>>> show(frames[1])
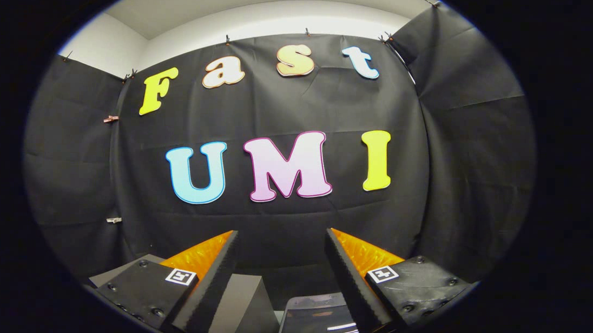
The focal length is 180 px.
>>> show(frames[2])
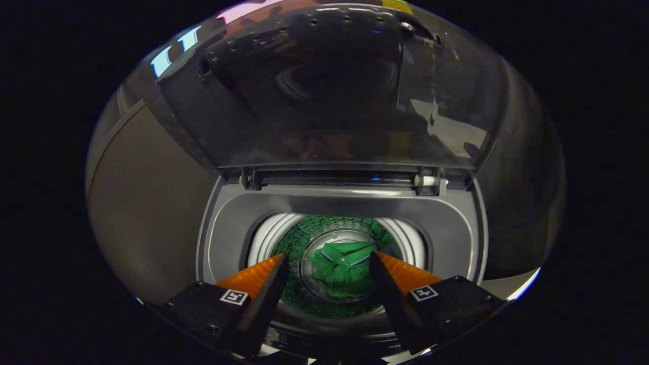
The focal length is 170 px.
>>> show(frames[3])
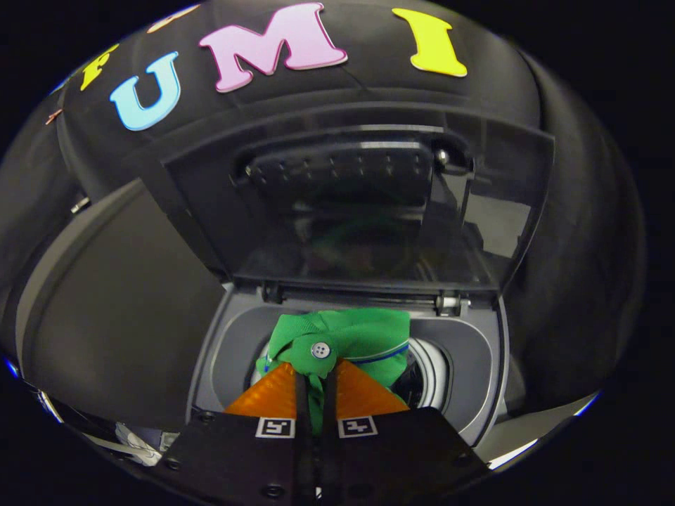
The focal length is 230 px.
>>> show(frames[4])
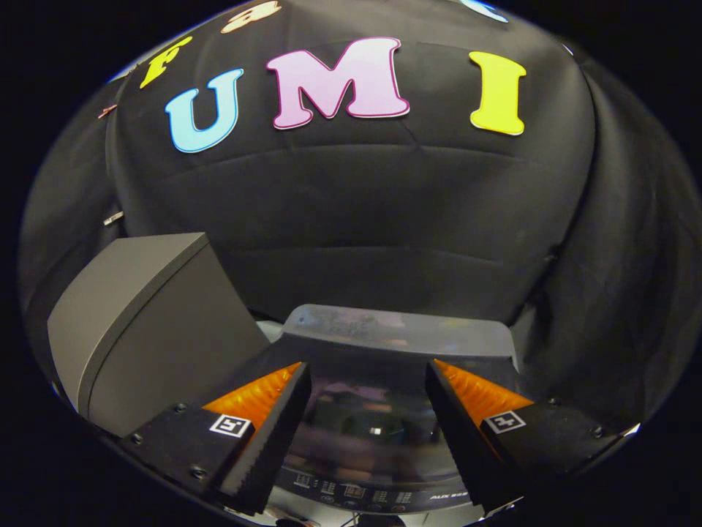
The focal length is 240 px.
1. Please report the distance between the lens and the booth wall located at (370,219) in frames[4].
68.5 cm
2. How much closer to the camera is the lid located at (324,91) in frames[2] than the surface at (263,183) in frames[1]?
65.8 cm
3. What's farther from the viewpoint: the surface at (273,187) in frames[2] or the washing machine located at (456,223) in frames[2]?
the surface at (273,187) in frames[2]
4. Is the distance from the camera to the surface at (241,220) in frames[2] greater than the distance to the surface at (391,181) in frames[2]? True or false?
true
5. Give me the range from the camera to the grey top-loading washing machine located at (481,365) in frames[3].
19.9 cm
